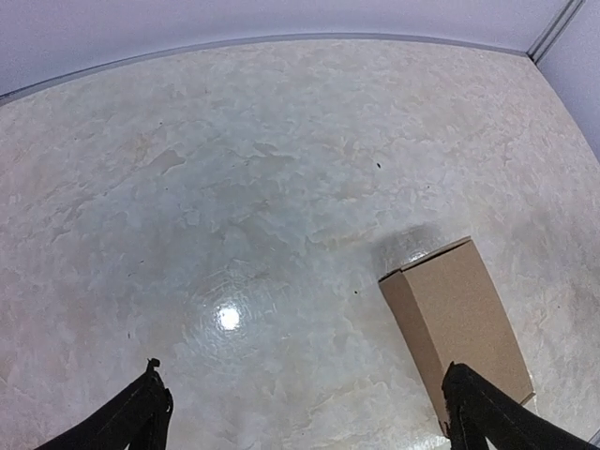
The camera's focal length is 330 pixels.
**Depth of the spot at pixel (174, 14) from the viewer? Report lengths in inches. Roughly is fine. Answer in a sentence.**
Seen from the camera, the spot at pixel (174, 14) lies at a depth of 15 inches.

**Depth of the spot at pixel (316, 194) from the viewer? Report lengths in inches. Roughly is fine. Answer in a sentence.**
Seen from the camera, the spot at pixel (316, 194) lies at a depth of 14 inches.

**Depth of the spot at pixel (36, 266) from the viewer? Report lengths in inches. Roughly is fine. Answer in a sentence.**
Seen from the camera, the spot at pixel (36, 266) lies at a depth of 11 inches.

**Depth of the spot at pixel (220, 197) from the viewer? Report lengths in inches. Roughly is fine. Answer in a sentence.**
Seen from the camera, the spot at pixel (220, 197) lies at a depth of 13 inches.

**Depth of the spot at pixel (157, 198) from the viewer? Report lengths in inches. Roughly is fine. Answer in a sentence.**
Seen from the camera, the spot at pixel (157, 198) lies at a depth of 13 inches.

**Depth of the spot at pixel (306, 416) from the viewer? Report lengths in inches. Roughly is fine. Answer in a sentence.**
Seen from the camera, the spot at pixel (306, 416) lies at a depth of 10 inches.

